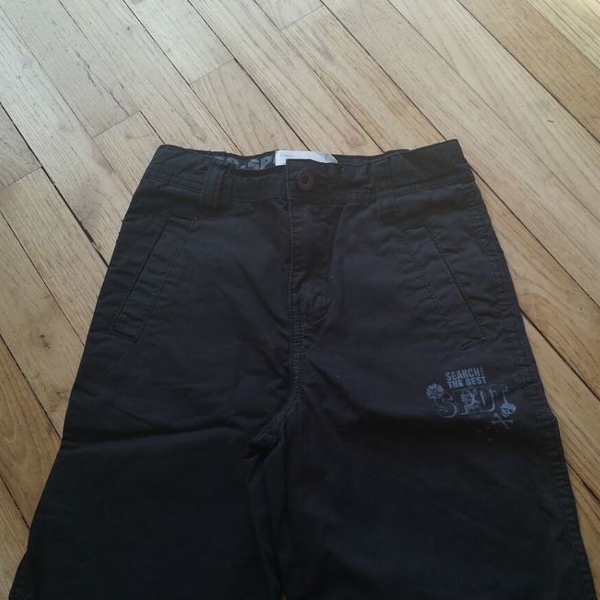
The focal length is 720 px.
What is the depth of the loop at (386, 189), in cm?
66.7
